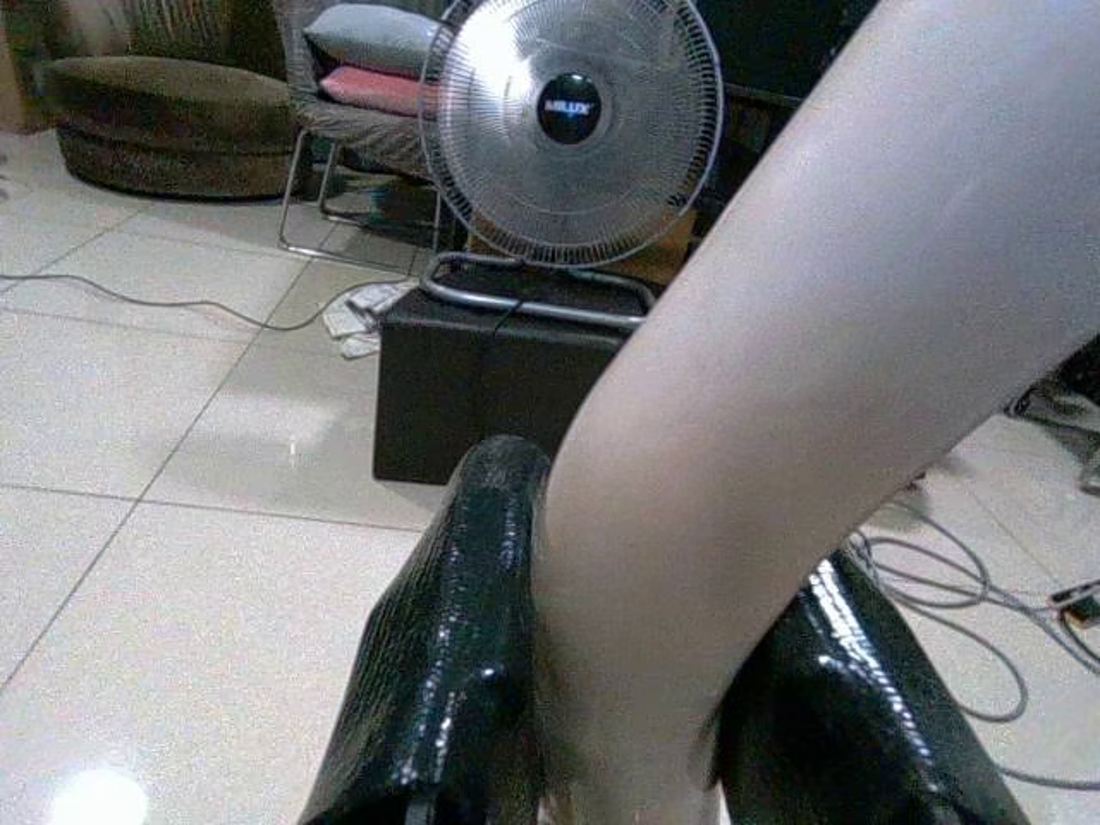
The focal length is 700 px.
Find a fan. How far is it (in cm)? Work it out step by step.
Pixel: (568, 107)
Endpoints: (427, 163), (710, 163)
Size in the image = 710 - 427 = 283 px
Physical size ~ 40.5 cm
Distance from the camera = focal length * physical size / size in the image = 700 * 40.5 / 283 = 100.2 cm
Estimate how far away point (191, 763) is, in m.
0.700
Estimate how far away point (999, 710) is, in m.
0.947
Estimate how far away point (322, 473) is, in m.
1.090
